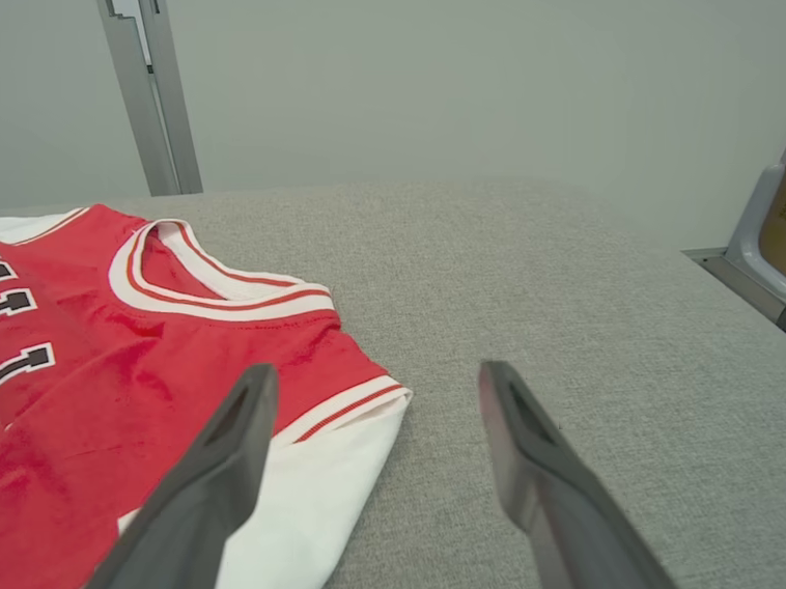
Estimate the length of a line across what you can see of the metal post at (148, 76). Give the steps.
Real size ≈ 7.0 cm
Edge pixels: (118, 83), (178, 71)
Size in the image = √((178 − 118)² + (83 − 71)²) = 61 px
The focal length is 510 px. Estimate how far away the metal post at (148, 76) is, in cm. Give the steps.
Distance = focal length × real size ÷ size in the image = 510 × 7.0 ÷ 61 = 58.5 cm
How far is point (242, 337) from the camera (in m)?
0.236
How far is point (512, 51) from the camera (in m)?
0.661
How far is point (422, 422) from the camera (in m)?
0.217
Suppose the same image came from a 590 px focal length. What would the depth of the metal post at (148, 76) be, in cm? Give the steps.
Distance = focal length × real size ÷ size in the image = 590 × 7.0 ÷ 61 = 67.7 cm
